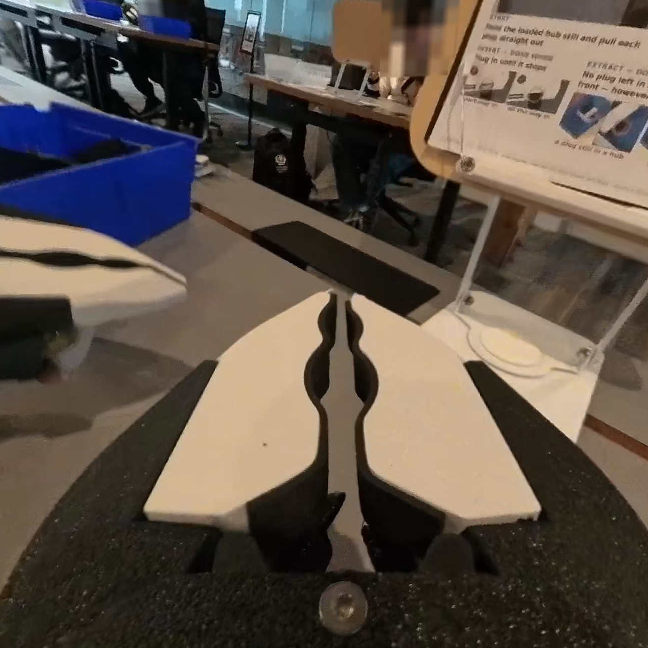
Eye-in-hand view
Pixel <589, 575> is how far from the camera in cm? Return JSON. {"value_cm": 5.3}
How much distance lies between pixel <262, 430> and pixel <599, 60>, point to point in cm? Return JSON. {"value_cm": 37.2}
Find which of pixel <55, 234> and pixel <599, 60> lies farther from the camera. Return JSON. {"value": "pixel <599, 60>"}
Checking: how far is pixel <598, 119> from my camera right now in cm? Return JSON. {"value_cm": 29.6}
